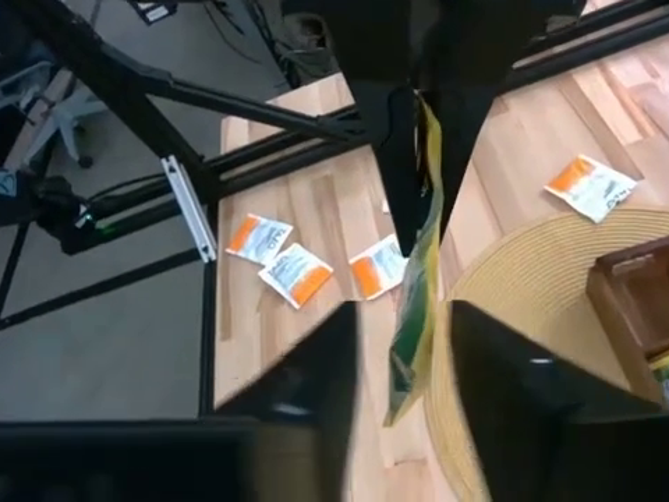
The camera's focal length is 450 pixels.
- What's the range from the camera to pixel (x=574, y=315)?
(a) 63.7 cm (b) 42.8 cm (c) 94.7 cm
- (b) 42.8 cm
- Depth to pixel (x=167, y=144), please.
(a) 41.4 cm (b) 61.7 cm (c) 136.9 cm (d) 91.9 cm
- (b) 61.7 cm
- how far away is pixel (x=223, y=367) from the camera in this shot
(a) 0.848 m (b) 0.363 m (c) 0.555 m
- (c) 0.555 m
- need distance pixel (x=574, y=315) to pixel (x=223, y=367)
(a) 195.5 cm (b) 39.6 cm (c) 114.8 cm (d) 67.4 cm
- (b) 39.6 cm
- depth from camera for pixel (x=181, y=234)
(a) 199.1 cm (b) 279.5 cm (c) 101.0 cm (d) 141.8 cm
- (a) 199.1 cm
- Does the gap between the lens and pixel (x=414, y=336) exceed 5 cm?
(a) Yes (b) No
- (a) Yes
